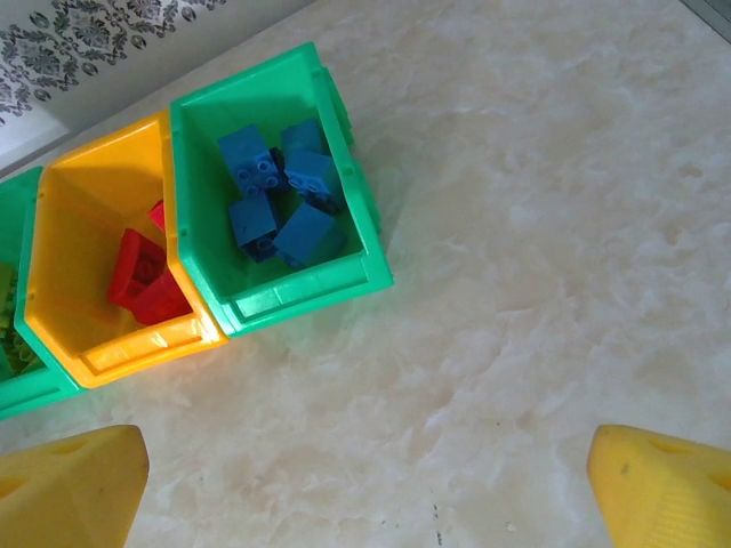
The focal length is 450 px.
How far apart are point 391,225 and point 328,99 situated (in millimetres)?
100

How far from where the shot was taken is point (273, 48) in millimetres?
453

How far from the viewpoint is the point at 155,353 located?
31.5 centimetres

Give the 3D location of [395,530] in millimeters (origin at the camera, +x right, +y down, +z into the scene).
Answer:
(18, 149, 264)

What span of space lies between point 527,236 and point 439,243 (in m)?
0.06

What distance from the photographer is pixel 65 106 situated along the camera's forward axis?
483mm

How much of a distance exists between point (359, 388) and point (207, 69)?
37.7cm

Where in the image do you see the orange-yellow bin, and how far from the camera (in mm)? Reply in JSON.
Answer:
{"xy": [138, 348], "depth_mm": 314}

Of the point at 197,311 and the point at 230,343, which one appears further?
the point at 230,343

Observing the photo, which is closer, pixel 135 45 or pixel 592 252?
pixel 592 252

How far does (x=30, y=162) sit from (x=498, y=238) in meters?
0.53

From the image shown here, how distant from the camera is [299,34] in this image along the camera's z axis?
1.474ft

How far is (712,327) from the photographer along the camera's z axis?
0.26 m

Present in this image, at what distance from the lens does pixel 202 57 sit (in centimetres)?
48.3

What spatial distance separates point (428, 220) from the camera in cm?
33.2

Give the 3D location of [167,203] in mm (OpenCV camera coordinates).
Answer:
(-135, -51, 303)

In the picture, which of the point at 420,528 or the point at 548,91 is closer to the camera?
the point at 420,528

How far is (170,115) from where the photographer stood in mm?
332
